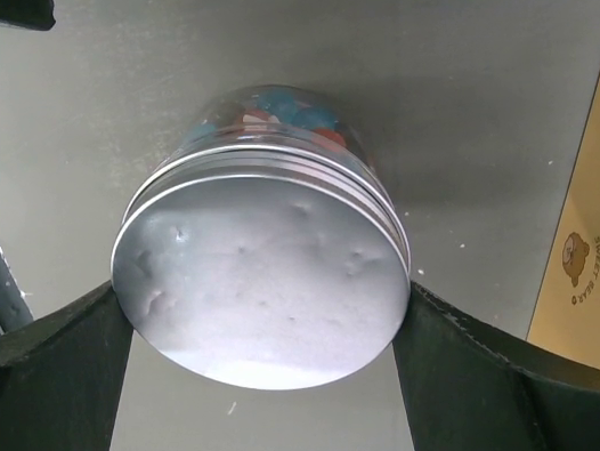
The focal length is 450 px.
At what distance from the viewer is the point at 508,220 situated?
0.617 feet

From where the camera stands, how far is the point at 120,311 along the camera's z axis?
0.422 feet

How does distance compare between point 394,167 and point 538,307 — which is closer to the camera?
point 394,167

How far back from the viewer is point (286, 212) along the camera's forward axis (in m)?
0.11

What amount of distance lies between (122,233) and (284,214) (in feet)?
0.14

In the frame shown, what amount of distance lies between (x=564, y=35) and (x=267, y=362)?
0.474 feet

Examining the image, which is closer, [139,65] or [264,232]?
[264,232]

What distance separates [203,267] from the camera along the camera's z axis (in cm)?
11.4

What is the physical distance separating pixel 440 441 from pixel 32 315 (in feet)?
0.67

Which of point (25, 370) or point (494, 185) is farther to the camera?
point (494, 185)

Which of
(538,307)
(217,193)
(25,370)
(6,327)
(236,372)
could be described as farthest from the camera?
(6,327)

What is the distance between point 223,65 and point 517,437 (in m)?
0.14

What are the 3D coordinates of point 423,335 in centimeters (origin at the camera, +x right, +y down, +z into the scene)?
(3.3, 3.0, 12.2)

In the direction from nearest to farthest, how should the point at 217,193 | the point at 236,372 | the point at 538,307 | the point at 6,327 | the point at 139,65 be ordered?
the point at 217,193, the point at 236,372, the point at 139,65, the point at 538,307, the point at 6,327

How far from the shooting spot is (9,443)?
74 mm

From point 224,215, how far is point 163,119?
3.24 inches

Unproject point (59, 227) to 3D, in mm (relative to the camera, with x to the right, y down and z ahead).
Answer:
(-108, 1, 195)

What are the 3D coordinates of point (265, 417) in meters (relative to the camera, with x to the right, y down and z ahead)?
(-0.020, 0.109, 0.251)

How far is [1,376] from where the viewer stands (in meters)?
0.07

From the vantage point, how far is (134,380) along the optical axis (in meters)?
0.24

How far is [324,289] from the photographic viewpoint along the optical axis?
116mm

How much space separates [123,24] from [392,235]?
0.12m

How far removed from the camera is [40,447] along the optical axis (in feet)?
0.28
